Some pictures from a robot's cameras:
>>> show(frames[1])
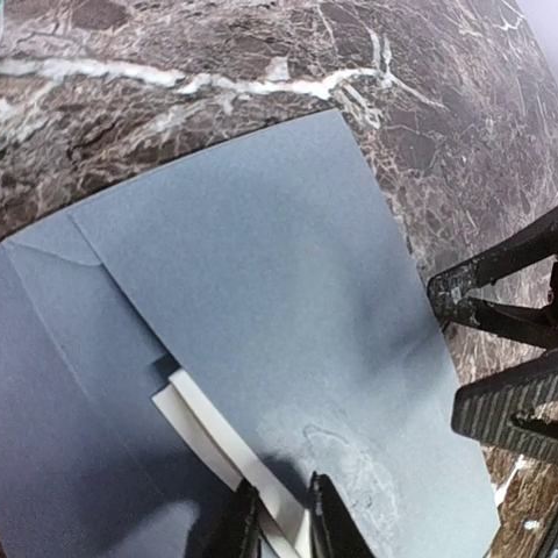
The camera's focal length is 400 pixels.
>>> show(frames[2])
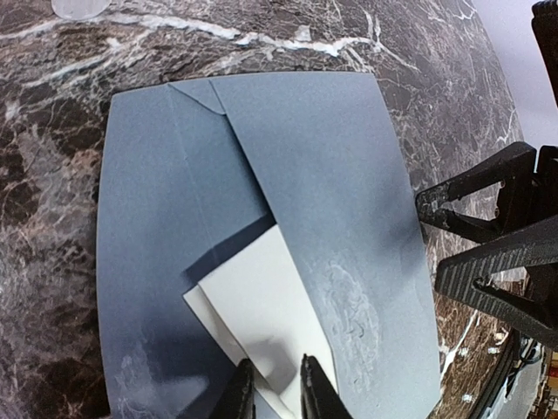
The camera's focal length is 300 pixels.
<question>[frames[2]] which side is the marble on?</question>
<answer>Right.</answer>
